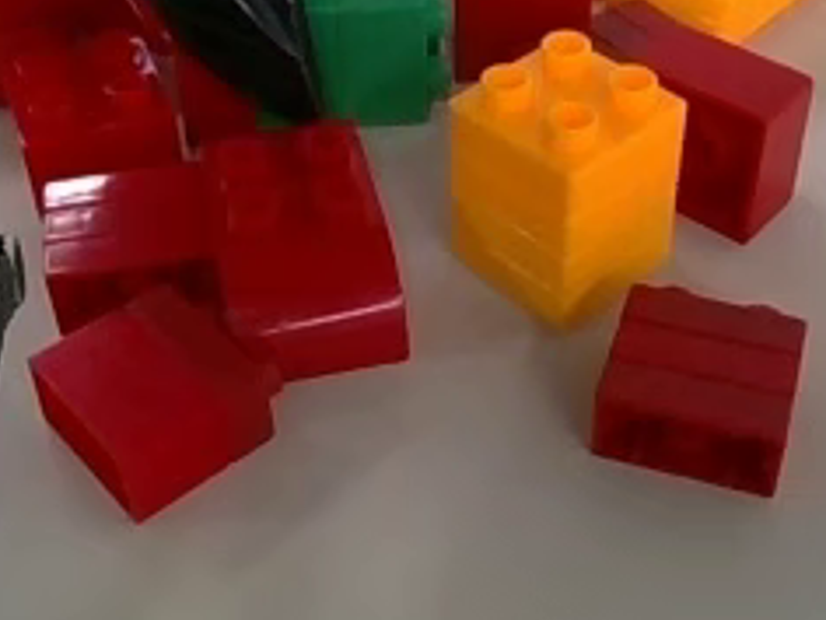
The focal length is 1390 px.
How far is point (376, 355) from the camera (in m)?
0.24
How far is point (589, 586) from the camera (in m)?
0.21
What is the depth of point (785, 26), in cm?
32.9
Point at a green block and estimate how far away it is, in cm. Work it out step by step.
Location: (372, 26)
Edge pixels: (310, 41), (444, 2)
Size in pixels = sqrt((444 - 310)^2 + (41 - 2)^2) = 140 px
Physical size ≈ 2.9 cm
Depth = focal length * physical size / size in pixels = 1390 * 2.9 / 140 = 28.8 cm
